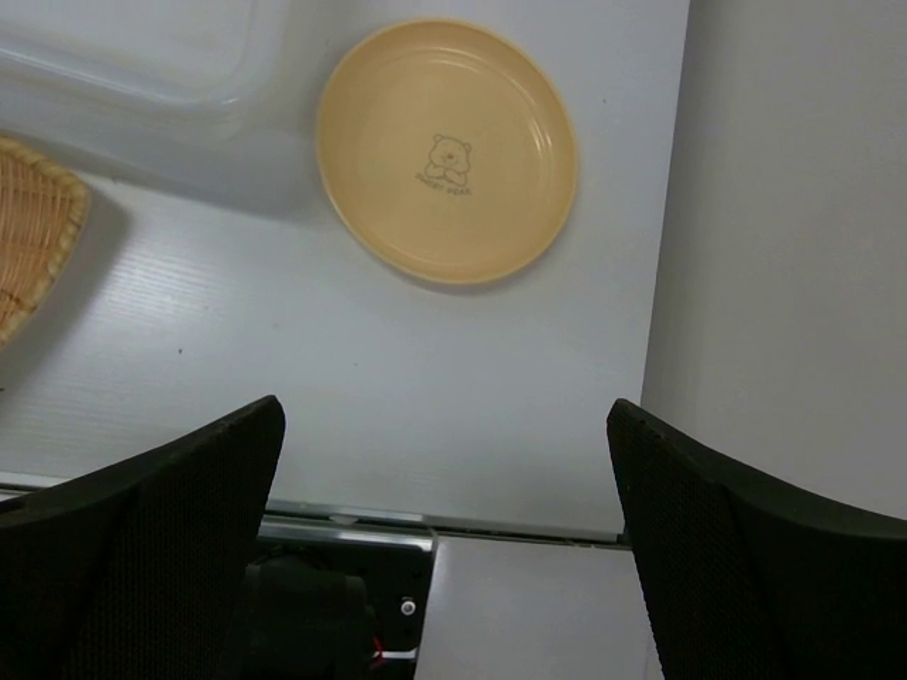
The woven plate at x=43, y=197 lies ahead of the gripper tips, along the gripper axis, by nineteen centimetres.
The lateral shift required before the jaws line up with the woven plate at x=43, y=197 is twenty-five centimetres left.
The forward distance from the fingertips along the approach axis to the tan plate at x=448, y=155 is thirty centimetres.
